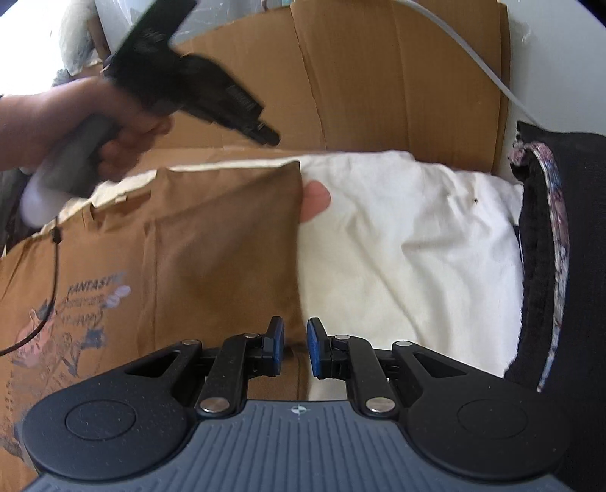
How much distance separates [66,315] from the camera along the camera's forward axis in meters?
0.238

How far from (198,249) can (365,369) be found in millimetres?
221

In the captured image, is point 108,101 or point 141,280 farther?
point 141,280

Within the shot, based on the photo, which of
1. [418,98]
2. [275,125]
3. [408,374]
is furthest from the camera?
[275,125]

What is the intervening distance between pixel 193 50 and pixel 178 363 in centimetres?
48.8

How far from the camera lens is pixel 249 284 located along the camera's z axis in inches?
8.56

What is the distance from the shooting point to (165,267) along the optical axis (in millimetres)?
249

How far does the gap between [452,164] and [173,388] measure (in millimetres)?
348

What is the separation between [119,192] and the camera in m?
0.407

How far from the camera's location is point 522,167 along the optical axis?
0.165 metres

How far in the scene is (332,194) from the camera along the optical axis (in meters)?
0.277

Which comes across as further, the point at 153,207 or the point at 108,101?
the point at 153,207

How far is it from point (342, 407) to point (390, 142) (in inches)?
13.11

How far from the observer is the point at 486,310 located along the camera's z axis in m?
0.161

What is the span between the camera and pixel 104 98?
134 millimetres

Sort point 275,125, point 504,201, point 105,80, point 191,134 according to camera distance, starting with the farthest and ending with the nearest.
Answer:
1. point 191,134
2. point 275,125
3. point 504,201
4. point 105,80

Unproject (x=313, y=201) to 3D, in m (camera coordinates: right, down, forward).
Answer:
(0.012, -0.055, 0.277)

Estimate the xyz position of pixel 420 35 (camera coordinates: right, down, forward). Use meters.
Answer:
(0.119, -0.222, 0.199)

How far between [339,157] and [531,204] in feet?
0.732

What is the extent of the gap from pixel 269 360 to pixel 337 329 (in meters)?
0.101

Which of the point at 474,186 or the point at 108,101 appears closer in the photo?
the point at 108,101

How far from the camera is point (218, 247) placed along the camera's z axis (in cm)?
25.4

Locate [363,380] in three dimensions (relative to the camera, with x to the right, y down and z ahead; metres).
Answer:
(0.016, 0.032, 0.067)
